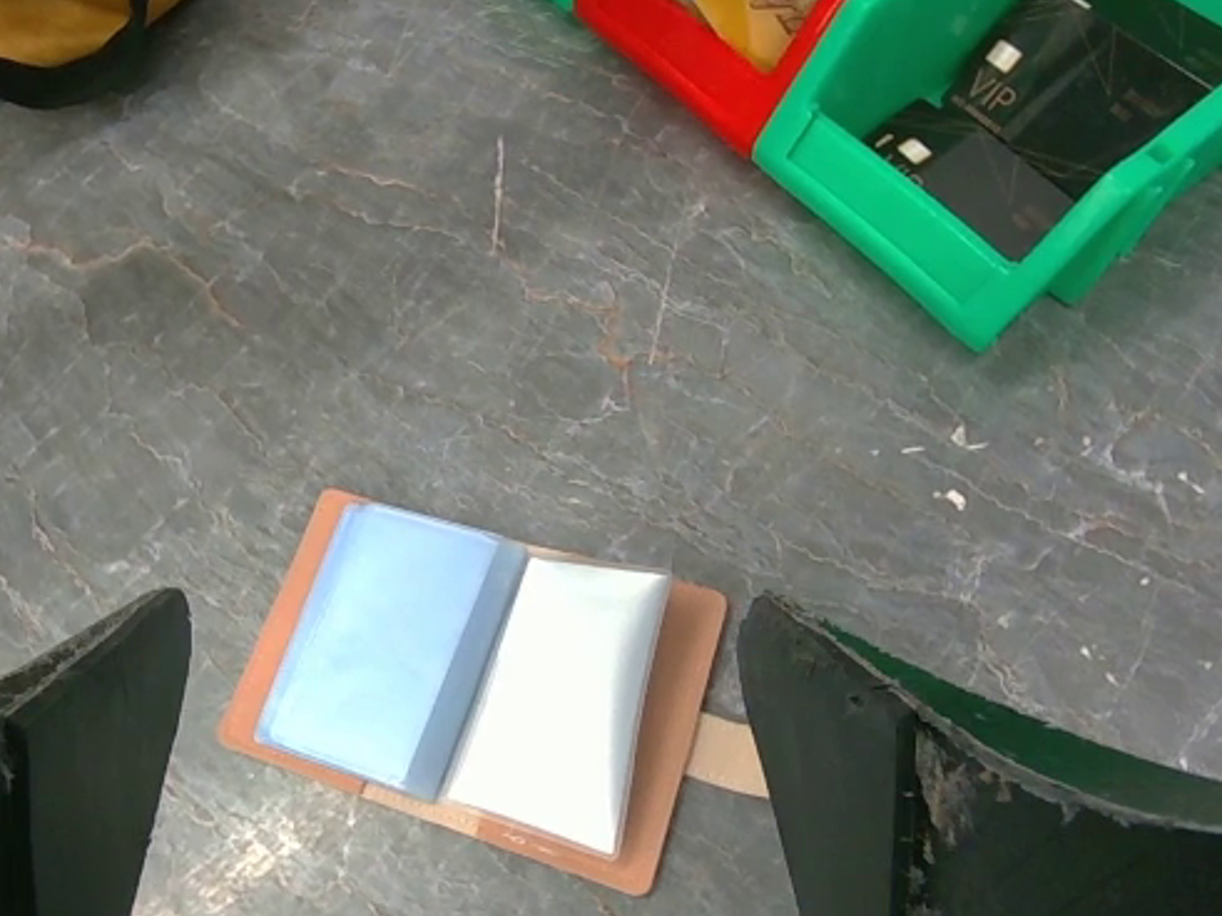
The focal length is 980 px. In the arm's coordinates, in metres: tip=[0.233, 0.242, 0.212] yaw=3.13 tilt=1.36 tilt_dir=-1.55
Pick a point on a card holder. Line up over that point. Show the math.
Card holder: at (469, 680)
Spot straight below the gripper: (559, 810)
Offset right in the image ≈ -0.030 m
Offset up in the image ≈ 0.045 m
Image right, in the arm's axes = (cos(yaw), sin(yaw)) = (cos(3.13), sin(3.13)) = (-1.000, 0.012)
Image up, in the arm's axes = (-sin(yaw), cos(yaw)) = (-0.012, -1.000)
Move = offset right × image right + offset up × image up = -0.030 × (-1.000, 0.012) + 0.045 × (-0.012, -1.000) = (0.029, -0.045) m
Target = tip + move = (0.233, 0.242) + (0.029, -0.045) = (0.262, 0.197) m
Distance to move = √(0.029² + (-0.045)²) = 0.054 m
Lined up already (within 0.02 m)? 0.054 ≥ 0.02, so no
